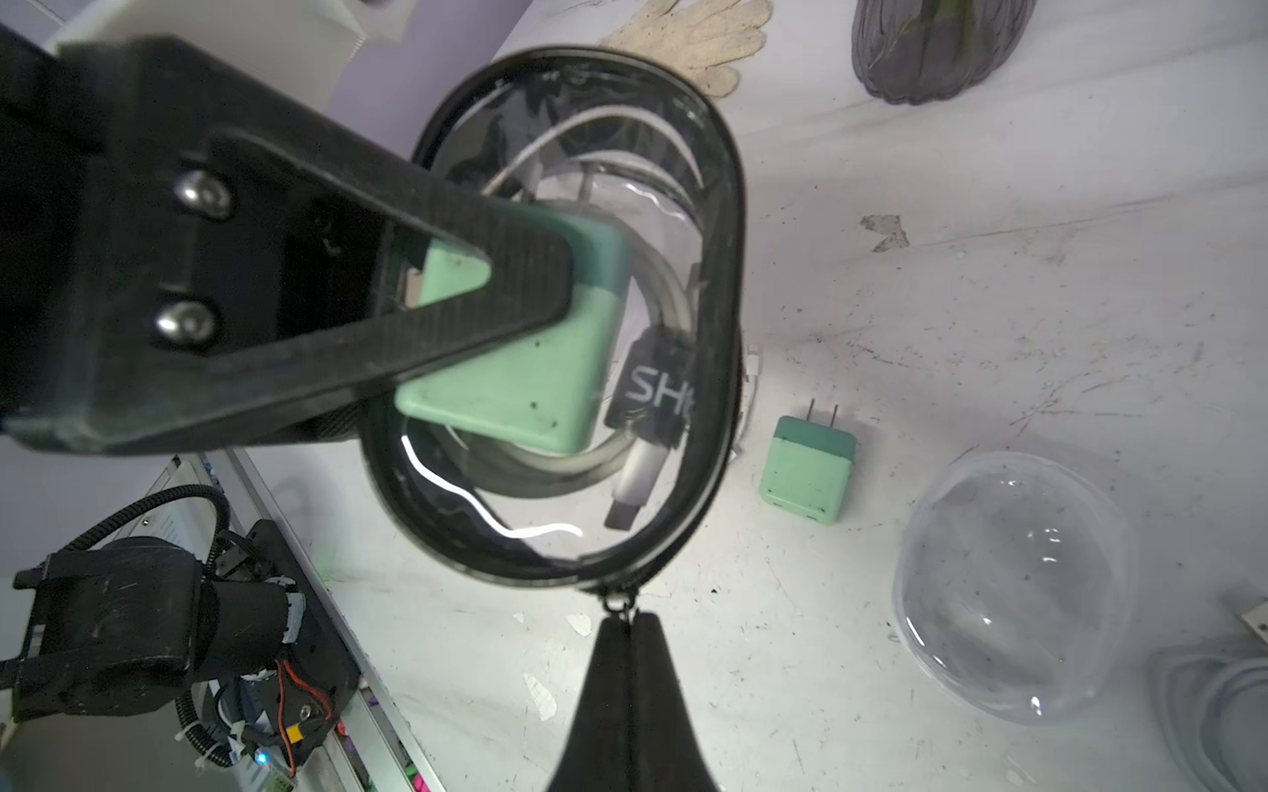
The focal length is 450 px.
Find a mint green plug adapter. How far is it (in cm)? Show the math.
Pixel: (812, 449)
Opposite edges: (795, 513), (820, 424)
Size in the image = √((820 − 795)² + (513 − 424)²) = 92 px
Physical size ≈ 4.6 cm
Depth = focal length × physical size / size in the image = 450 × 4.6 / 92 = 22.5 cm
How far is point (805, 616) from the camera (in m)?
0.237
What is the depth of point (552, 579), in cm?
8.9
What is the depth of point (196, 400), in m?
0.071
